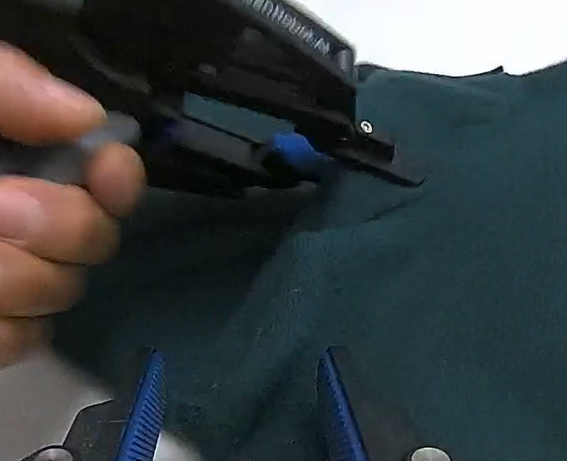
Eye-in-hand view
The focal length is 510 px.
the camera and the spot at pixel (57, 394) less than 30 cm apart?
yes
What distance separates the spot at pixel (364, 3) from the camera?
Depth: 47.5 cm.
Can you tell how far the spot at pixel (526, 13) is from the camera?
It's about 45.5 cm away.
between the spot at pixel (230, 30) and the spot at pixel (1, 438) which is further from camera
The spot at pixel (1, 438) is further away.
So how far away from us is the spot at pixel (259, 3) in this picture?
12.1 cm from the camera.
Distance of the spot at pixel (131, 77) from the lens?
About 13.6 cm from the camera.
